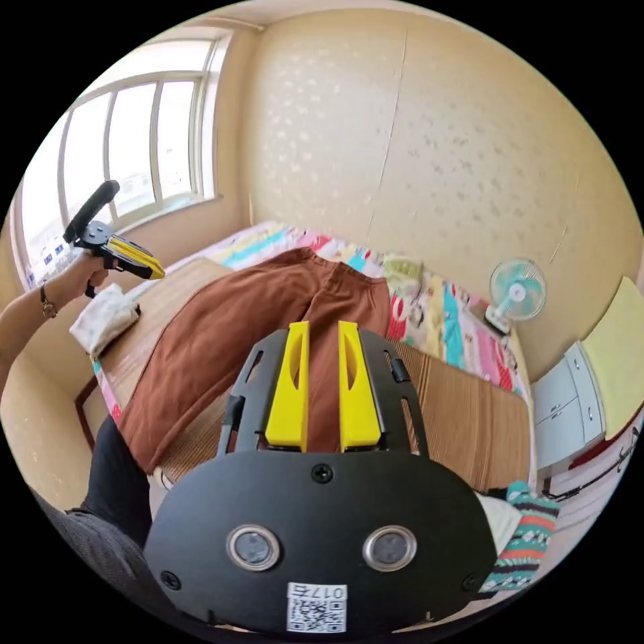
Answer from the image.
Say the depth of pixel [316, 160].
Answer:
1070 millimetres
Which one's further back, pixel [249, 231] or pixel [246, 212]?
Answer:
Pixel [246, 212]
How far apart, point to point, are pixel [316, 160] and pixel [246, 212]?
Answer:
952 millimetres
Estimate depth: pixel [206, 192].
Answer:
1306 millimetres
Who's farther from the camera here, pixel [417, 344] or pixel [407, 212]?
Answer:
Pixel [407, 212]
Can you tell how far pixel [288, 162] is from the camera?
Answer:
1151 millimetres
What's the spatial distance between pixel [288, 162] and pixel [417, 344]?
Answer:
1631 millimetres
